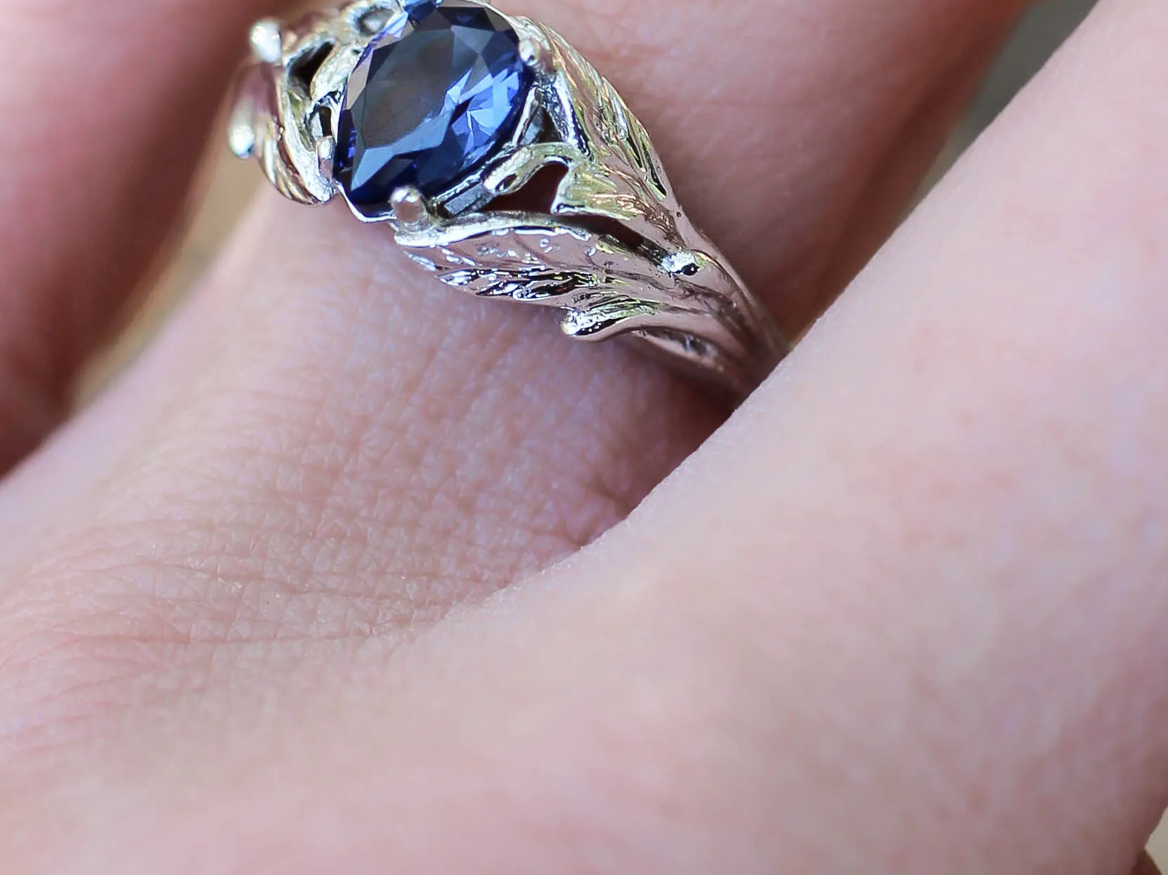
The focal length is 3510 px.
Work out how far the silver ring is from the camera's viewpoint. Measure in centimetres. A rough figure will do. approx. 11 cm
What's your best estimate of how long the silver ring is in centimetres? A rough figure will do. approx. 2 cm
